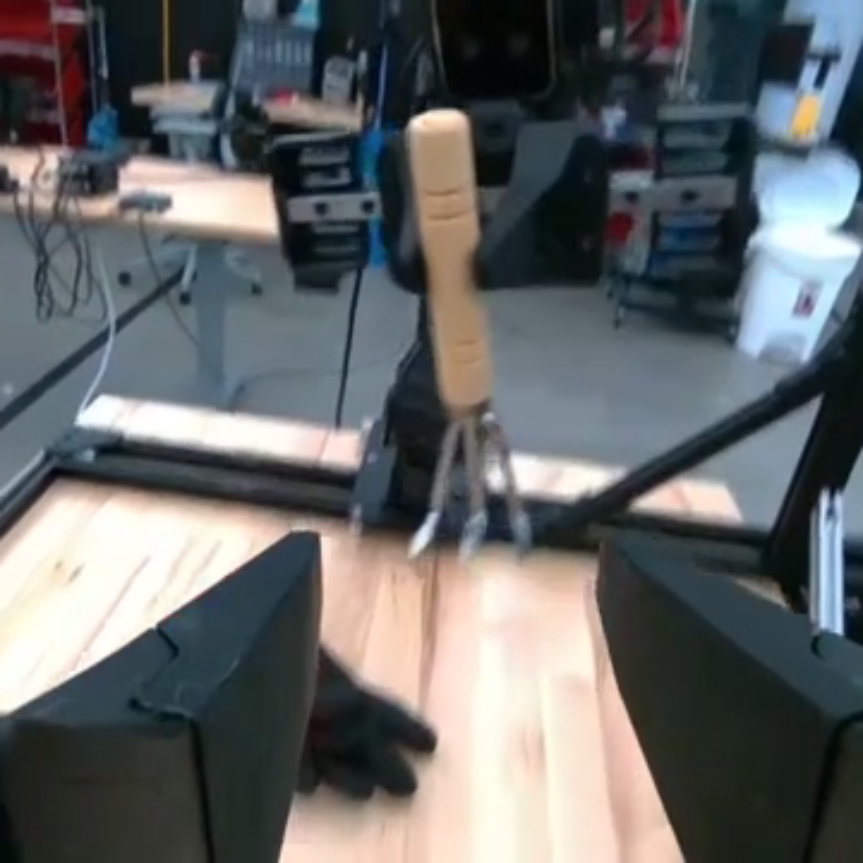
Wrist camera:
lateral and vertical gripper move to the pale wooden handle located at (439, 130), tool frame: Right by 0.002 m, up by 0.062 m.
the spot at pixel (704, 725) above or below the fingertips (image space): Below.
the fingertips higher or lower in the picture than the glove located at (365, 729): Higher.
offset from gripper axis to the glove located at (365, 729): Left by 0.030 m, down by 0.293 m.
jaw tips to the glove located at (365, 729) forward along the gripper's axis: 0.311 m.
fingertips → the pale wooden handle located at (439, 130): 0.148 m.
